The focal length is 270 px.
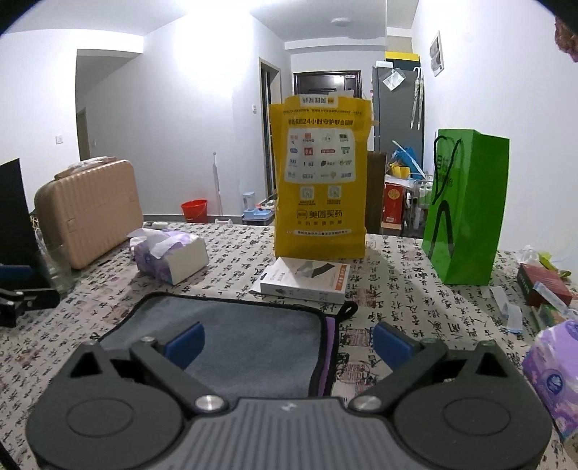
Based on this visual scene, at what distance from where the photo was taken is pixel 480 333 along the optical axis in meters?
0.301

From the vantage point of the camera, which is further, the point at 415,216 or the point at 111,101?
the point at 111,101

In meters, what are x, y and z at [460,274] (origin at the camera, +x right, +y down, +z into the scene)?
(0.300, 0.024, 0.405)

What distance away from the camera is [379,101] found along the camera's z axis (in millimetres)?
2430

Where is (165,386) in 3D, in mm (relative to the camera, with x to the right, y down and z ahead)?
(-33, 33, 60)

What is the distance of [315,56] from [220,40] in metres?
2.257

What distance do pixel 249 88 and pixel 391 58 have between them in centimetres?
172.4

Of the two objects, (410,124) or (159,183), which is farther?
(159,183)

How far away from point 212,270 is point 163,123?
310.2cm

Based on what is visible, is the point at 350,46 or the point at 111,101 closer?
the point at 111,101

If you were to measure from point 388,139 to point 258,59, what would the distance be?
6.610 ft

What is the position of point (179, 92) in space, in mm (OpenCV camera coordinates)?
(-1295, -1953, 2485)

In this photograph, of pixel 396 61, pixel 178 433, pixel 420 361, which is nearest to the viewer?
pixel 178 433

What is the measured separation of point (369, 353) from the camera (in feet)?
0.991

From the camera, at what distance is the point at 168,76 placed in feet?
7.907

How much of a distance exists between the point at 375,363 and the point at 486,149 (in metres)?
0.358

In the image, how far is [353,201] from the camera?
460 millimetres

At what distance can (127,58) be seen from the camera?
2.318m

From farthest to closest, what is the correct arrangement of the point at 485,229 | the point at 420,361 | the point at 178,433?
the point at 485,229 > the point at 420,361 > the point at 178,433

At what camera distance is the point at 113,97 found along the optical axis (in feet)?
8.814

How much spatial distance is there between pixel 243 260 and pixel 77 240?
42.0 centimetres

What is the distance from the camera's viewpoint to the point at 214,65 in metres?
2.273

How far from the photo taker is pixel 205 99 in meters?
2.464
